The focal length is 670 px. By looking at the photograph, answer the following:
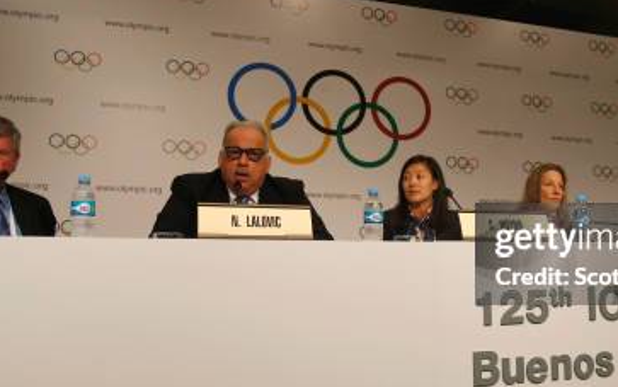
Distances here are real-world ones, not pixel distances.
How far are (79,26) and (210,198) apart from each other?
1.90m

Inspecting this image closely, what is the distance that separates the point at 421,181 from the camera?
2.74 meters

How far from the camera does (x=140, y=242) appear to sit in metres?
1.32

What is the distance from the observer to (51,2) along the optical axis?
379cm

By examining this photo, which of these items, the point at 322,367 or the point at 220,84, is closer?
the point at 322,367

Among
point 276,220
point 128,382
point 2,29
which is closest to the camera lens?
point 128,382

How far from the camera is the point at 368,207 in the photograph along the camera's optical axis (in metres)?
2.12

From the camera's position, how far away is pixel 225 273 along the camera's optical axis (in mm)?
1340

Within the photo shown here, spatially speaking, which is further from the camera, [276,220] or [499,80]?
[499,80]

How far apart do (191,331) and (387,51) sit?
327 cm

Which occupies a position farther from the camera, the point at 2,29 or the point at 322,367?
the point at 2,29

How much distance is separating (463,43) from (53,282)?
367cm

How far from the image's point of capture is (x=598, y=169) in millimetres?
4602

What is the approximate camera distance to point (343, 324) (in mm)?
1371

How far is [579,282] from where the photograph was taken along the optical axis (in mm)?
1504

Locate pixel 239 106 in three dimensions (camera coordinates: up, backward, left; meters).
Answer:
(0.51, -3.97, 0.40)

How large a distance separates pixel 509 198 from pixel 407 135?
0.80 meters

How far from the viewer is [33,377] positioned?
49.3 inches

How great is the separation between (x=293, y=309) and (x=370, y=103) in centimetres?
297

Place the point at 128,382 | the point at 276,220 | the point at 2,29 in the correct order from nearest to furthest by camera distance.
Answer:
the point at 128,382
the point at 276,220
the point at 2,29

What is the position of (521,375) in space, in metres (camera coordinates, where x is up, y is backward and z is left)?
(-0.39, -1.43, -0.45)

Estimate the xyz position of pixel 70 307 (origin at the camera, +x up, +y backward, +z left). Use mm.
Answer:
(-201, -1279, 422)

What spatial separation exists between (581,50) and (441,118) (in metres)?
1.27
